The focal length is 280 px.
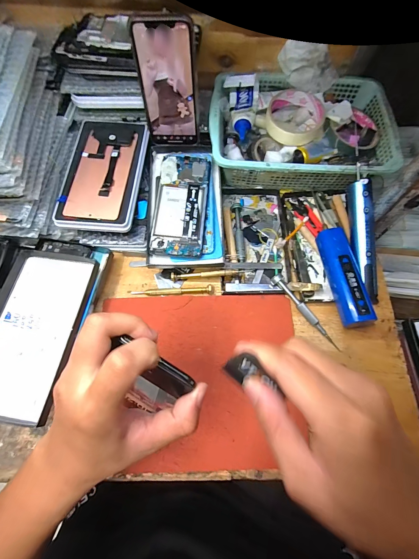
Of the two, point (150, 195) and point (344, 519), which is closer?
point (344, 519)

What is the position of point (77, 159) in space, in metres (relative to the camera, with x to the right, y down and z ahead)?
(-0.188, -0.171, 0.394)

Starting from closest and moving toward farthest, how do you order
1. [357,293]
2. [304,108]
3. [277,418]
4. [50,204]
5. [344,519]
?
[344,519]
[277,418]
[357,293]
[50,204]
[304,108]

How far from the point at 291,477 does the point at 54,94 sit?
50.7 cm

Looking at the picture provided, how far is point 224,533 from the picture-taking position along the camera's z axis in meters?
0.378

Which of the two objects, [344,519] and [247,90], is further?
[247,90]

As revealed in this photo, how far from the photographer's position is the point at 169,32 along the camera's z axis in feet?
1.030

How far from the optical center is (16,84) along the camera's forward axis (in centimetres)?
29.9

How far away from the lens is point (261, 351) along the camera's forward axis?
18.0 centimetres

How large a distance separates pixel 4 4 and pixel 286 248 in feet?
1.628

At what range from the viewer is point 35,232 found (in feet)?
1.162

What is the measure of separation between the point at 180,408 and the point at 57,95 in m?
0.442

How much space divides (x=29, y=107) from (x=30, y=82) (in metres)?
0.028

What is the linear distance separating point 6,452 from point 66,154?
0.385m

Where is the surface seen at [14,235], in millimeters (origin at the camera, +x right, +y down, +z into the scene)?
(-251, -57, 356)

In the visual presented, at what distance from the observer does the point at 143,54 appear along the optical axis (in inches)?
13.13

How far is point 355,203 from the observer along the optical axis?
1.212 ft

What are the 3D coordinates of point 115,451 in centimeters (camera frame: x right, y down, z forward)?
(-6.7, 12.2, 19.6)

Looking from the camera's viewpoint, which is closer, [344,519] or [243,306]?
[344,519]

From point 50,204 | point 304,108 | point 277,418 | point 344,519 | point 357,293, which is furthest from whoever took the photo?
point 304,108

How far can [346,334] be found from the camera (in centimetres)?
37.0

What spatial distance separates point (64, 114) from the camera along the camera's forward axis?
0.401 metres

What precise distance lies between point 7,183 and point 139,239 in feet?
0.531
